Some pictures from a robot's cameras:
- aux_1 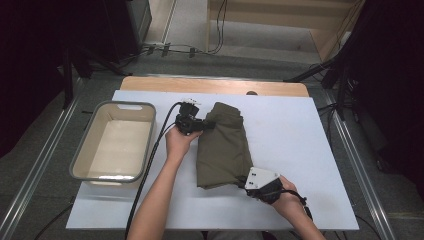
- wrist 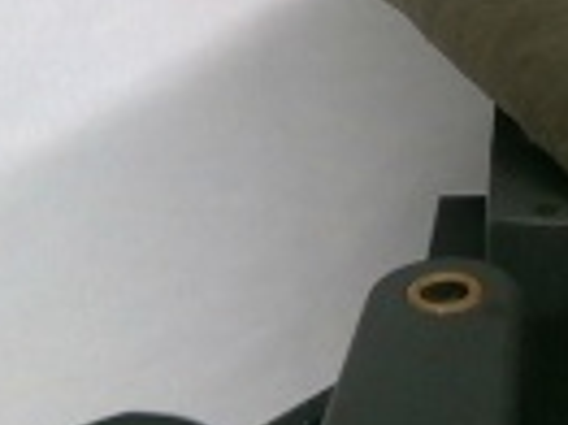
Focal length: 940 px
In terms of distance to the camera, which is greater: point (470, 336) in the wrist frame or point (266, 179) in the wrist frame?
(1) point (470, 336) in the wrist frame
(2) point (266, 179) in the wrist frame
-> (2)
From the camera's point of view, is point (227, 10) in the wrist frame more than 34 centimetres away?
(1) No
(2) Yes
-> (1)
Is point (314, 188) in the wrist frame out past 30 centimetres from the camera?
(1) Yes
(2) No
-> (2)
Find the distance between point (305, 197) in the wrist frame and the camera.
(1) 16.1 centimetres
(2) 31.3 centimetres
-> (1)
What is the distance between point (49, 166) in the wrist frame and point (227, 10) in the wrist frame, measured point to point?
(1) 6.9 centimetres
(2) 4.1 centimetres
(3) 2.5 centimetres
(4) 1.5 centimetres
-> (2)
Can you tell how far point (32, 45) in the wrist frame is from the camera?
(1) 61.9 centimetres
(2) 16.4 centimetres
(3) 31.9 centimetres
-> (2)
